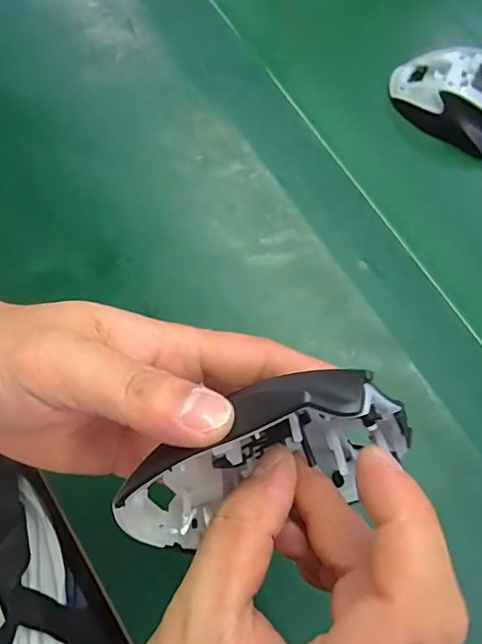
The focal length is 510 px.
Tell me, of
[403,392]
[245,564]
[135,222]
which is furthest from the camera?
[135,222]

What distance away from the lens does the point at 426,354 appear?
0.354 m

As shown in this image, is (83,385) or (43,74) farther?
(43,74)

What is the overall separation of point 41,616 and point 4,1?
0.490m

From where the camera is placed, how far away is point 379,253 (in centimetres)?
37.5

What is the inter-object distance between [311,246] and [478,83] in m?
0.178

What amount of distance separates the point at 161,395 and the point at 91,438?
75 millimetres

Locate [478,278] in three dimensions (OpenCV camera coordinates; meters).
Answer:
(0.180, -0.033, 0.383)

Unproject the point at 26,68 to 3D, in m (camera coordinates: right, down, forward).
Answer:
(-0.176, -0.209, 0.421)

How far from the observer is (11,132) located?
40.9cm

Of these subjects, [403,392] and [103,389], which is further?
[403,392]

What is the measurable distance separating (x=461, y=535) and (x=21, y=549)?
0.925 feet

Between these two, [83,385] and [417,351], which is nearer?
[83,385]

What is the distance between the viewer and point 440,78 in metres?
0.393

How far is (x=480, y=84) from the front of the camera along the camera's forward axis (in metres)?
0.382

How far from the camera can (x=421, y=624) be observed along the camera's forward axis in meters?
0.121

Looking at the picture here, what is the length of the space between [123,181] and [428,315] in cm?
25.2

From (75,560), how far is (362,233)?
1.095 ft

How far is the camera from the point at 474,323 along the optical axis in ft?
1.215

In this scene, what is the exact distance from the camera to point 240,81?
0.427m

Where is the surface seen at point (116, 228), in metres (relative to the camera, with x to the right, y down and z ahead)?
(-0.095, -0.071, 0.388)

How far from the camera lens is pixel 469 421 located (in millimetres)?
342

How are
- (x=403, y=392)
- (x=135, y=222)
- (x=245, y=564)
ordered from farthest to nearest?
(x=135, y=222), (x=403, y=392), (x=245, y=564)
